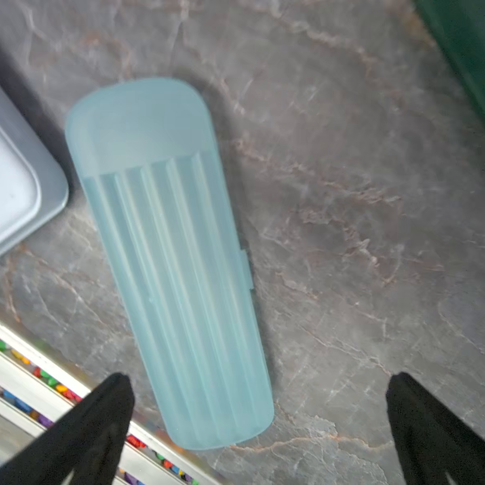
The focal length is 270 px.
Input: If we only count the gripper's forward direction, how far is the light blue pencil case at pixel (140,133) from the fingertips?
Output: 84 mm
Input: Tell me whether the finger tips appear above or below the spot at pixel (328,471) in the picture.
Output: above
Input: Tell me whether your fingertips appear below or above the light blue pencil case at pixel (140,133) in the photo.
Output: below
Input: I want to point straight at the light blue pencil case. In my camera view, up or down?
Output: up
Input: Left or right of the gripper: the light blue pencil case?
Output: left
